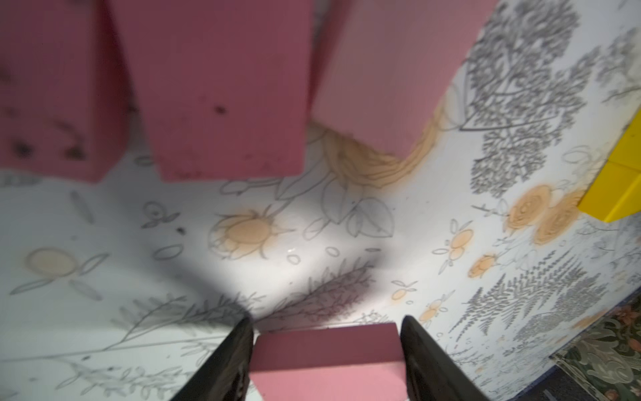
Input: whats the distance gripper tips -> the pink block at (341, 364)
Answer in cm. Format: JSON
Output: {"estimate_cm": 1.4}
